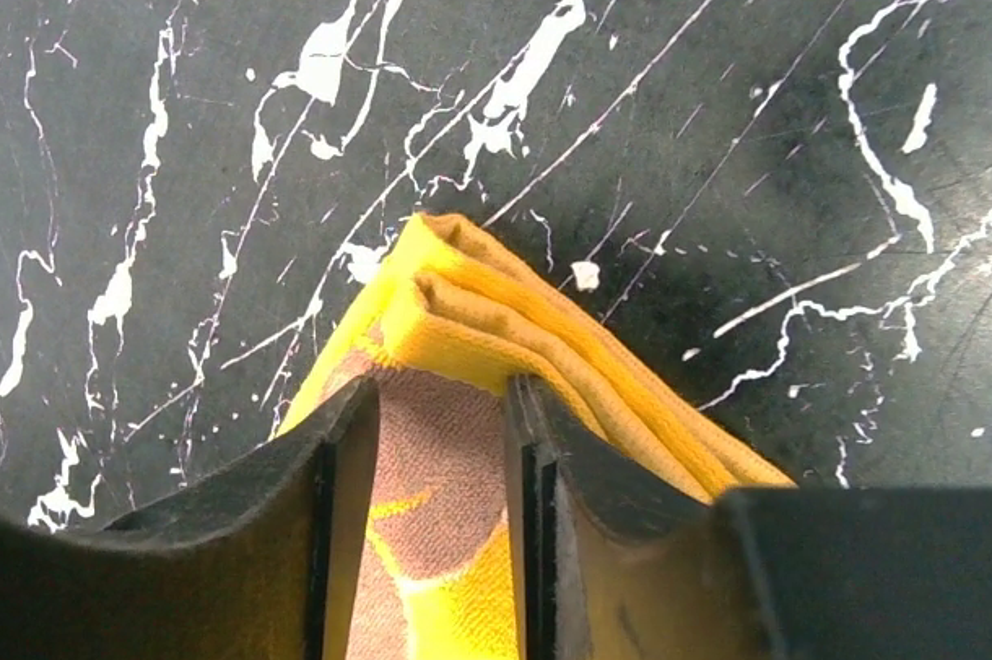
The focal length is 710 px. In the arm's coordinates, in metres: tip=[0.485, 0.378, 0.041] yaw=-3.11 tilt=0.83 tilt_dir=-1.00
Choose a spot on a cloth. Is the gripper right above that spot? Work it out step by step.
Cloth: pixel (456, 321)
Where the gripper would land: (439, 389)
Error right in the picture ~ 0.009 m
Error up in the picture ~ 0.018 m
Picture right, in the arm's axes = (cos(yaw), sin(yaw)) = (cos(-3.11), sin(-3.11)) = (-1.000, -0.032)
Picture up, in the arm's axes = (-sin(yaw), cos(yaw)) = (0.032, -1.000)
Move = error right * picture right + error up * picture up = 0.009 * (-1.000, -0.032) + 0.018 * (0.032, -1.000) = (-0.008, -0.018) m
Target = tip + move = (0.485, 0.378) + (-0.008, -0.018) = (0.477, 0.360) m
Length of the move = sqrt((-0.008)**2 + (-0.018)**2) = 0.01970 m
Lined up (within 0.02 m)? 0.01970 < 0.02, so yes
